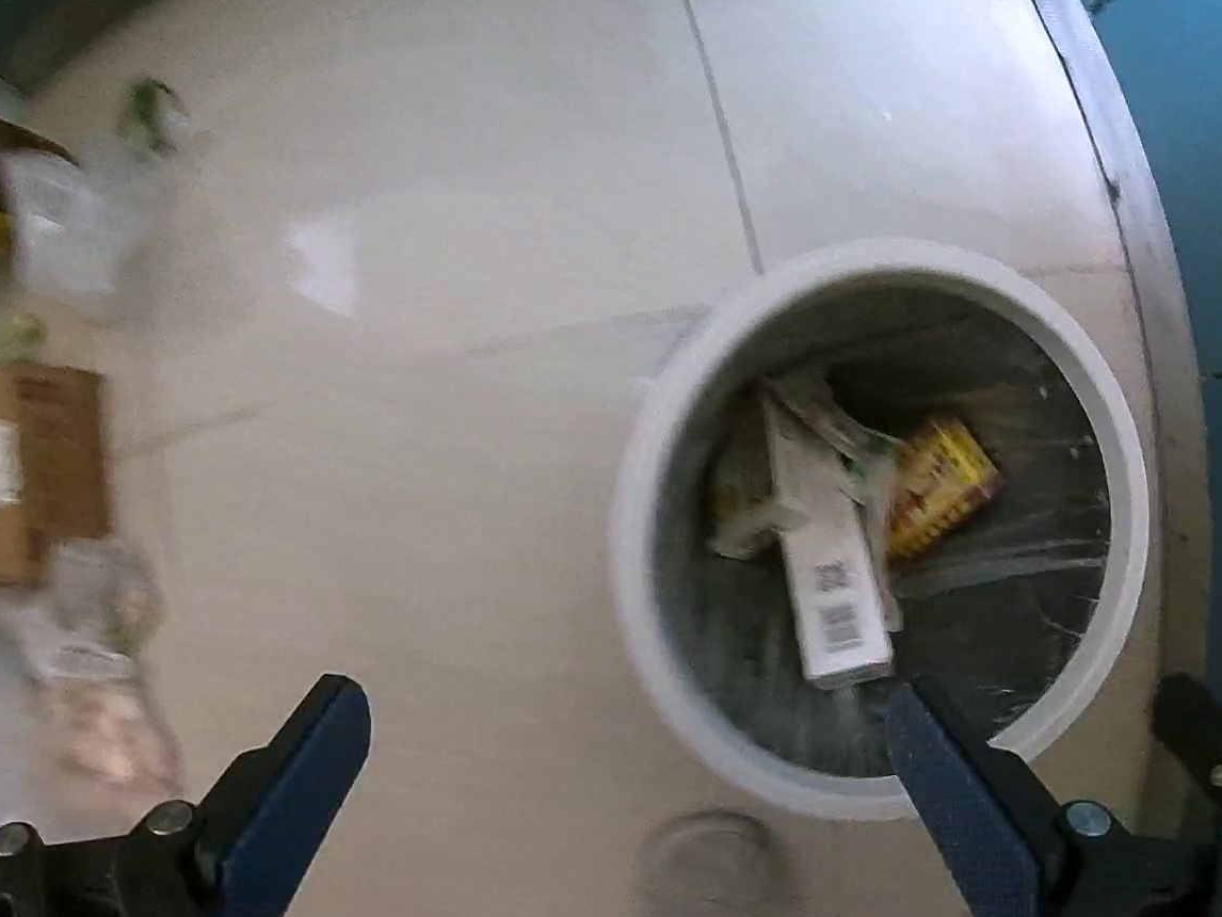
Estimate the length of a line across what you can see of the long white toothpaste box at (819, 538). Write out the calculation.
Physical span ≈ 4.9 cm
Endpoints: (782, 545), (864, 530)
Span in pixels = √((864 − 782)² + (545 − 530)²) = 83 px
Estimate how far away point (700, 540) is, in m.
0.388
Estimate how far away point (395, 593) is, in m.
0.522
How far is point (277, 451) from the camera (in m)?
0.518
